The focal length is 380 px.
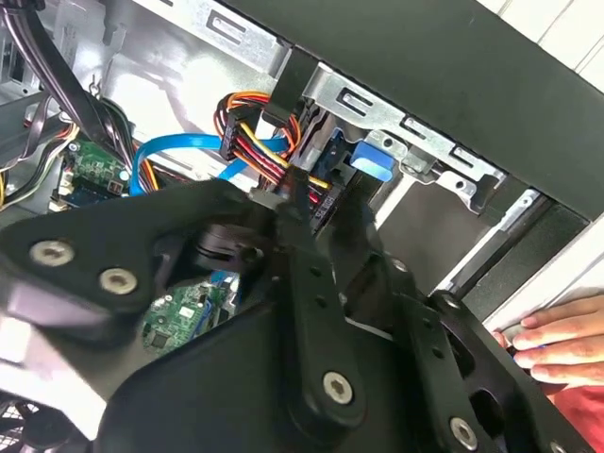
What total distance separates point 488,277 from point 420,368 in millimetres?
95

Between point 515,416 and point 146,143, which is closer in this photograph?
point 515,416

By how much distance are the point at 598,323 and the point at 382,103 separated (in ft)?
1.255

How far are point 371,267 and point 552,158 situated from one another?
76mm

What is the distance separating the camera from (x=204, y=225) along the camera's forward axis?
0.099 m

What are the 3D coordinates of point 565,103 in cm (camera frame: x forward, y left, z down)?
(12.2, -8.7, -4.0)

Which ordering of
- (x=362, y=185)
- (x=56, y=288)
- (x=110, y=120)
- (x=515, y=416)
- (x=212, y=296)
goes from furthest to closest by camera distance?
(x=212, y=296) → (x=110, y=120) → (x=362, y=185) → (x=515, y=416) → (x=56, y=288)

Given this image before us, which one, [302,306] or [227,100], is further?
[227,100]

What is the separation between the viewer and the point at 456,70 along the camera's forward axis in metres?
0.117

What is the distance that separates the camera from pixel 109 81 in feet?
0.934

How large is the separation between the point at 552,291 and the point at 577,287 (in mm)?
25

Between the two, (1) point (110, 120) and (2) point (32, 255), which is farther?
(1) point (110, 120)

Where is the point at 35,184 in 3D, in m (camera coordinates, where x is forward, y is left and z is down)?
(0.305, 0.218, -0.032)

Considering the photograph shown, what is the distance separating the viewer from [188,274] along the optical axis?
0.103 m

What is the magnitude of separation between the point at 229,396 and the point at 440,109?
10.7cm

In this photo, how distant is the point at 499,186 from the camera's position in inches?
5.61

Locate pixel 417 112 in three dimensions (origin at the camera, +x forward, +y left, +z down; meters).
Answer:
(0.123, -0.039, -0.037)

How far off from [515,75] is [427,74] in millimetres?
28

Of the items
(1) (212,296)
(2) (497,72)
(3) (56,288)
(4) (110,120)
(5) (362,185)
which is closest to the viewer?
(3) (56,288)

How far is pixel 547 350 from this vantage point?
37.1 cm

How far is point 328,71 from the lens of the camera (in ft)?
0.397

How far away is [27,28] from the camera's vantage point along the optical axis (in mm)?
148

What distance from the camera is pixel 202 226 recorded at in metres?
0.099
